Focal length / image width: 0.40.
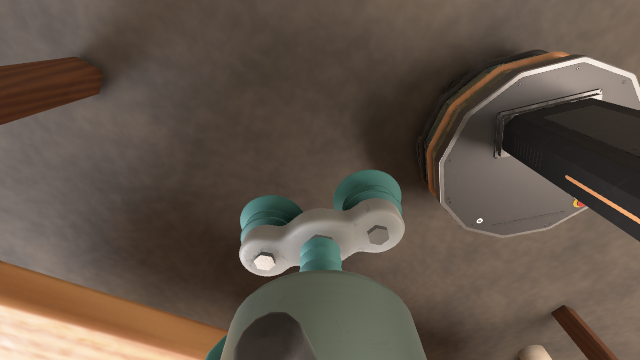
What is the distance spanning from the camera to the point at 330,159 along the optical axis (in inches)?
41.01

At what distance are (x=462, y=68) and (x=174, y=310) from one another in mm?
1786

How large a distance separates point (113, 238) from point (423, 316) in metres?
1.65

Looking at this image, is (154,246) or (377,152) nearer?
(377,152)

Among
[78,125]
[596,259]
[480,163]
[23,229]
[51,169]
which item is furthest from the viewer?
[596,259]

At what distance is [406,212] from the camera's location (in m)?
1.17

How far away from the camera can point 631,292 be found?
4.786ft

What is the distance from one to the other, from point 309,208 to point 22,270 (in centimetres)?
88.0

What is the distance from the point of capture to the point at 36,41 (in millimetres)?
830

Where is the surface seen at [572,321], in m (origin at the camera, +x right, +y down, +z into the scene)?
(1.346, 0.755, 1.435)

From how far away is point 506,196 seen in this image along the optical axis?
0.83 meters

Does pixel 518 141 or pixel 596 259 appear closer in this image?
pixel 518 141

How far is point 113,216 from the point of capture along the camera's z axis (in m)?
1.17

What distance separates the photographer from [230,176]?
1.07 metres

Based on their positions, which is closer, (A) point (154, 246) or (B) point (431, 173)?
(B) point (431, 173)

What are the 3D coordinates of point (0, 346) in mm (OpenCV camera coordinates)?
(-420, 219, 354)

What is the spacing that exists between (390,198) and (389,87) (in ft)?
2.90

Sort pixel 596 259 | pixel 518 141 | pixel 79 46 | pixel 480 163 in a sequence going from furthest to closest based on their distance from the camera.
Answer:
pixel 596 259 > pixel 79 46 > pixel 480 163 > pixel 518 141

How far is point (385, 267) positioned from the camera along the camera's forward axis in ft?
4.40

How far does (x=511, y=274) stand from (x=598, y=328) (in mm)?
849

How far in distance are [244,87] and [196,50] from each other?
0.18 metres

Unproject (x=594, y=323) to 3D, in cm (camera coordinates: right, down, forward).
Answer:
(162.9, 85.2, 159.8)

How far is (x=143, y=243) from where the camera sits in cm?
124.6
